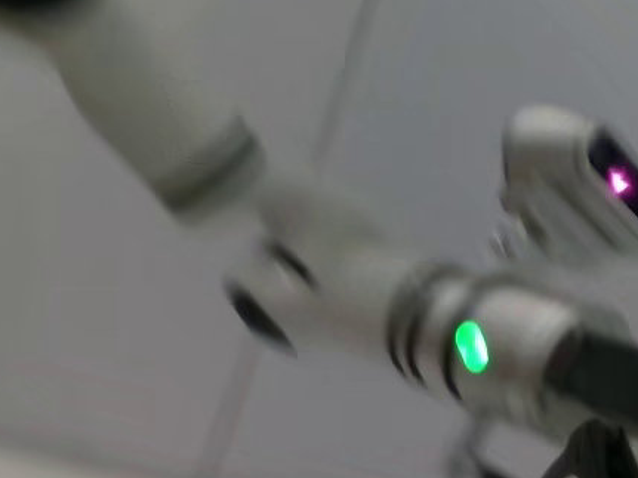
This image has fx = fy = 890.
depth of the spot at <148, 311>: 0.715 m
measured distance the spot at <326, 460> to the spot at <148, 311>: 0.196 m
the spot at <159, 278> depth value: 0.715 m
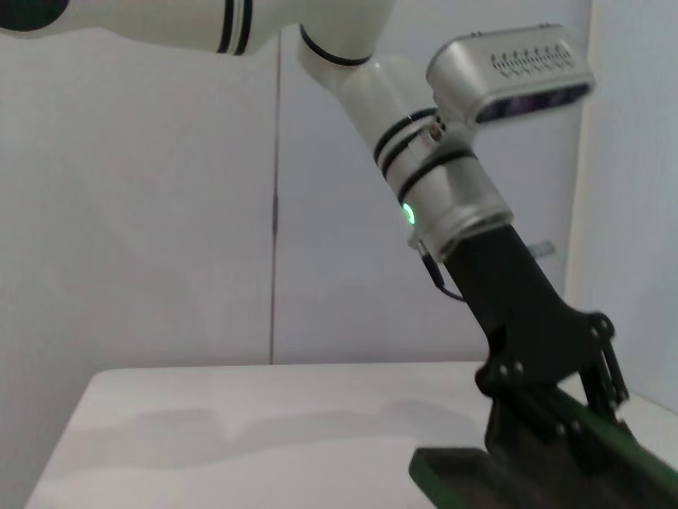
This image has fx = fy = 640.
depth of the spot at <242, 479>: 0.470 m
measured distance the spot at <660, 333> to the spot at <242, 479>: 0.455 m
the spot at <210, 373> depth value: 0.691 m
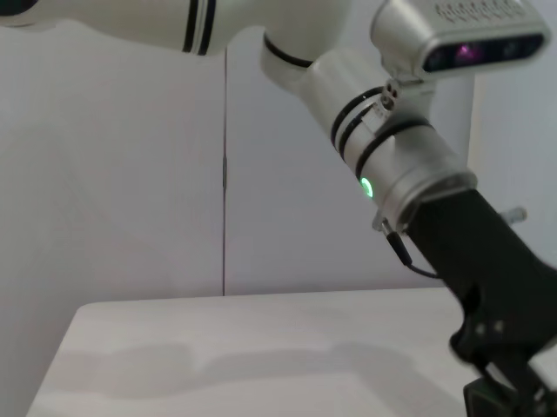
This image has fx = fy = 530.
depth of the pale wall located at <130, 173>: 0.686 m
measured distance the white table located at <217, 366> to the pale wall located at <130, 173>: 0.294 m
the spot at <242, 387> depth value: 0.477 m
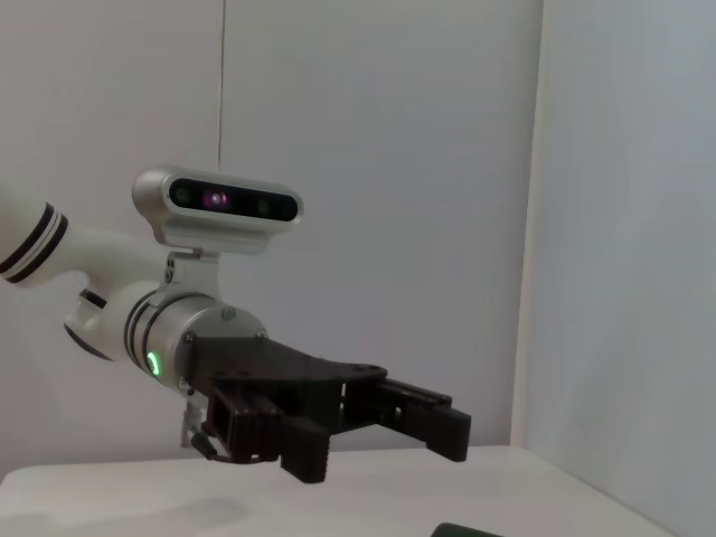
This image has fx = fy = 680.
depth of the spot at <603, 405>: 0.696 m
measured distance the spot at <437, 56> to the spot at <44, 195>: 0.444 m
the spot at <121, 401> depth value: 0.700 m
